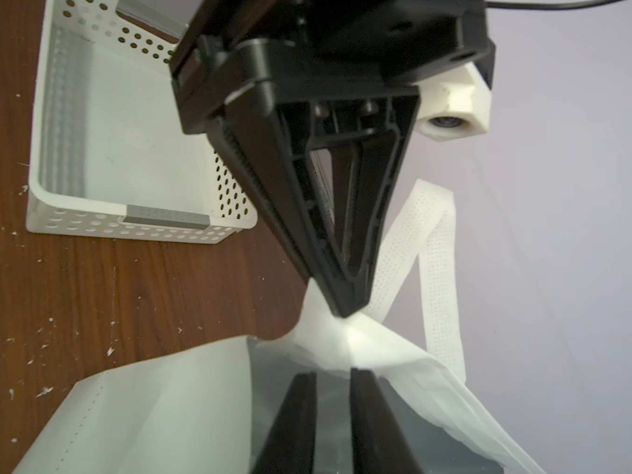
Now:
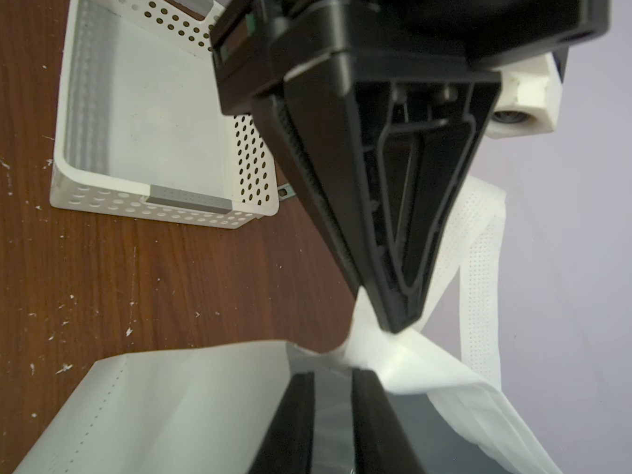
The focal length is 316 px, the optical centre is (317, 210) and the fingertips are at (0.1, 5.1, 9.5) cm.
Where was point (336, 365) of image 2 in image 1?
[291, 349]
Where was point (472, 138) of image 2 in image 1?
[398, 143]
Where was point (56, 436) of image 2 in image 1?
[36, 458]
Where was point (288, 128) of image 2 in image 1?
[233, 144]
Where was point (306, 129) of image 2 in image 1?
[246, 144]
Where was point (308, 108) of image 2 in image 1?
[245, 126]
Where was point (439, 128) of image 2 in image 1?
[369, 136]
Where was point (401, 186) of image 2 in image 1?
[346, 187]
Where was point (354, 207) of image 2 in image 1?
[293, 207]
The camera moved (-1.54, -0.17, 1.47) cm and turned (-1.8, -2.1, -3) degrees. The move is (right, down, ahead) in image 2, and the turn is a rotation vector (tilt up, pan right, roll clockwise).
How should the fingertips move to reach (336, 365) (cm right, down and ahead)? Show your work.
Same point in image 1: (291, 349)
Lens distortion: small
Corrected for the turn = (291, 349) rotated by (1.8, 2.1, 3) degrees = (296, 336)
Parallax in x = 296 - 336 = -40 px
Pixels from centre = 296 - 317 = -21 px
Depth = (focal length × move right - pixels from centre × move ahead) / parallax = (316 × (-1.54) - (-21) × 1.47) / (-40) = (-486.64 - (-30.87)) / (-40) = -455.77 / (-40) = 11.4 cm
Right of the camera ≈ 0.7 cm
Down from the camera ≈ 5.2 cm
Offset = (right, down, depth) - fingertips = (0.7, 5.2, 11.4) - (0.1, 5.1, 9.5) = (0.6, 0.1, 1.9) cm
If I closed now, would that point be between the fingertips? no
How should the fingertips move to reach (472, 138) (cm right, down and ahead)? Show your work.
Same point in image 1: (398, 143)
Lens distortion: small
Corrected for the turn = (398, 143) rotated by (1.8, 2.1, 3) degrees = (415, 137)
Parallax in x = 415 - 472 = -57 px
Pixels from centre = 415 - 317 = 98 px
Depth = (focal length × move right - pixels from centre × move ahead) / parallax = (316 × (-1.54) - 98 × 1.47) / (-57) = (-486.64 - 144.06) / (-57) = -630.7 / (-57) = 11.1 cm
Right of the camera = (x - centre x) × depth / focal length = (472 - 317) × 11.1 / 316 = 5.4 cm
Down from the camera = (y - centre y) × depth / focal length = (138 - 210) × 11.1 / 316 = -2.5 cm
Offset = (right, down, depth) - fingertips = (5.4, -2.5, 11.1) - (0.1, 5.1, 9.5) = (5.3, -7.6, 1.6) cm
If I closed now, would that point be between the fingertips? no
